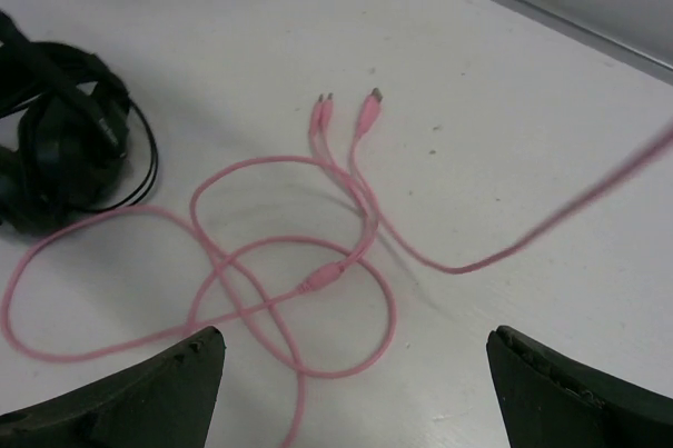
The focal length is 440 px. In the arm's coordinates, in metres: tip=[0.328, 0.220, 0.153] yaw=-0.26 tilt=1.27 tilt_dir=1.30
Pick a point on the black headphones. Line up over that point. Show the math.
Black headphones: at (62, 171)
Spot straight below the gripper: (355, 403)
Offset right in the picture: about -0.203 m
Offset up in the picture: about 0.149 m
Picture right, in the arm's axes = (cos(yaw), sin(yaw)) = (cos(-0.26), sin(-0.26)) = (0.966, -0.257)
Picture up, in the arm's axes = (-sin(yaw), cos(yaw)) = (0.257, 0.966)
Move = offset right * picture right + offset up * picture up = -0.203 * (0.966, -0.257) + 0.149 * (0.257, 0.966) = (-0.158, 0.196) m
Target = tip + move = (0.328, 0.220) + (-0.158, 0.196) = (0.170, 0.416) m
Distance to move = sqrt((-0.158)^2 + 0.196^2) = 0.252 m
Already lined up (within 0.02 m)? 0.252 >= 0.02, so no
